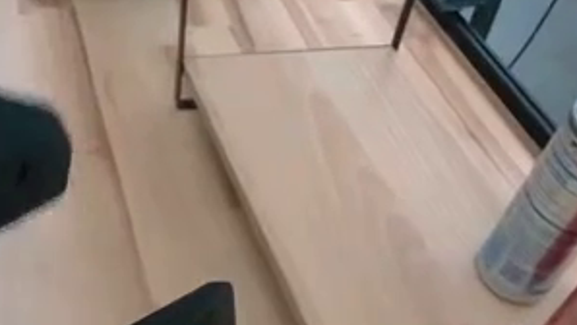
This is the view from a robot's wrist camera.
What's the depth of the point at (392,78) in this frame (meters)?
Approximately 0.551 meters.
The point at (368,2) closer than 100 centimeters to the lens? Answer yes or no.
Yes.
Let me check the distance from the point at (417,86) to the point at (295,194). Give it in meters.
Approximately 0.190 meters.
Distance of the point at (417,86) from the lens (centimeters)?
Approximately 55.2 centimeters.
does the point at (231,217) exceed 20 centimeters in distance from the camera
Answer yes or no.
Yes.
